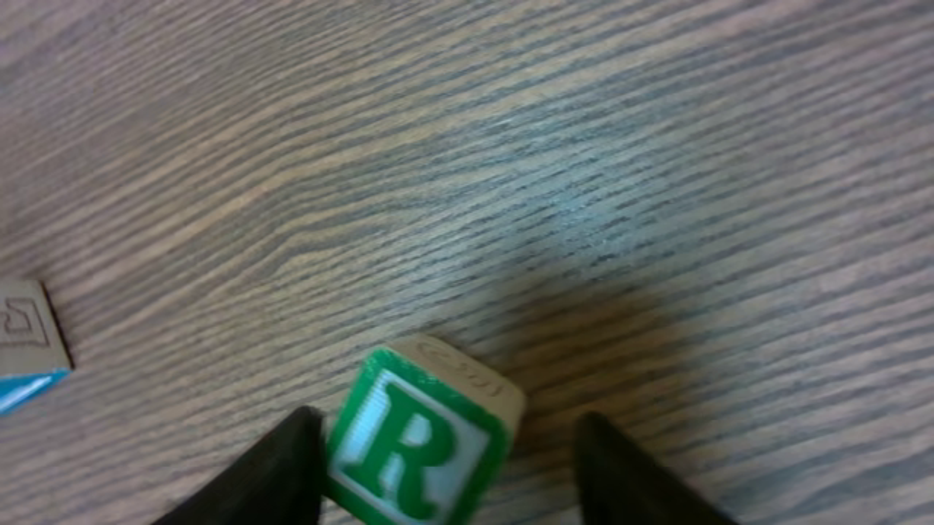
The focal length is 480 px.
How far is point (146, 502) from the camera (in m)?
0.129
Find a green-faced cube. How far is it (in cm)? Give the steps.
Position in the image: (419, 442)
Opposite edges: (344, 403), (494, 476)
Size in the image = sqrt((494 - 344)^2 + (476 - 403)^2) = 167 px
Physical size ≈ 3.0 cm
Depth = focal length * physical size / size in the image = 480 * 3.0 / 167 = 8.6 cm
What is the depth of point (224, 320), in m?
0.129
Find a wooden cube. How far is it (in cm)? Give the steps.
Position in the image: (34, 358)
Opposite edges: (35, 282), (35, 394)
Size in the image = 394 - 282 = 112 px
Physical size ≈ 3.3 cm
Depth = focal length * physical size / size in the image = 480 * 3.3 / 112 = 14.1 cm
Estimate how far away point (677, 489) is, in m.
0.063
